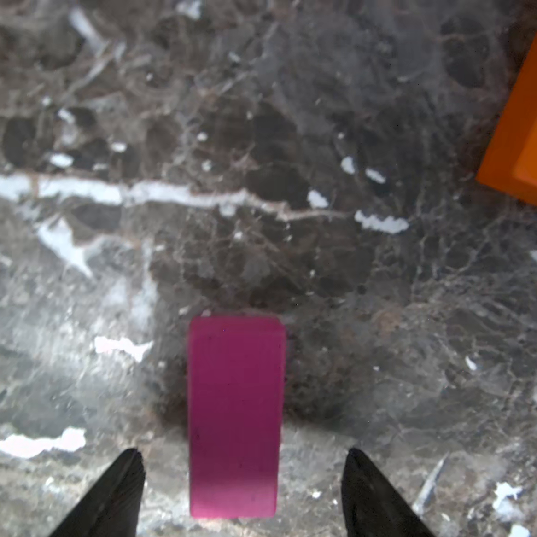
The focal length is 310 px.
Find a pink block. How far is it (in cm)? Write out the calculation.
Pixel: (236, 346)
Edges: (188, 417), (281, 417)
Span in the image = 281 - 188 = 93 px
True span: about 2.8 cm
Depth = focal length * true span / span in the image = 310 * 2.8 / 93 = 9.3 cm
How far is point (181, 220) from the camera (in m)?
0.096
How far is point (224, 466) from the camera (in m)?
0.097
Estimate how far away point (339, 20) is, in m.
0.087
